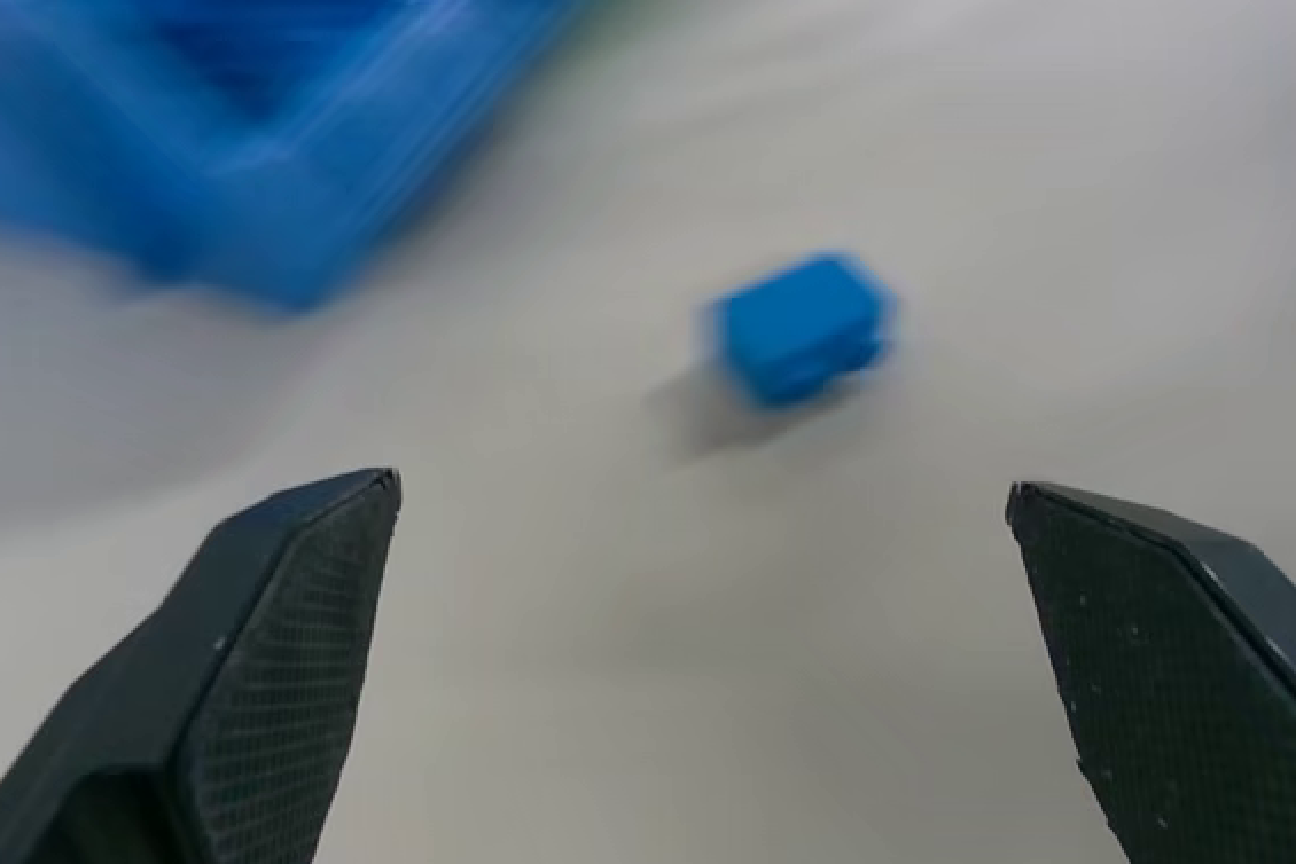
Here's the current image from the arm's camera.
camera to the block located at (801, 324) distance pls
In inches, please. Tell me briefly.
The block located at (801, 324) lies at roughly 7.1 in from the camera.
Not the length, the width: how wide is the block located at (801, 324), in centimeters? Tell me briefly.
The real-world width of the block located at (801, 324) is close to 3.6 cm.
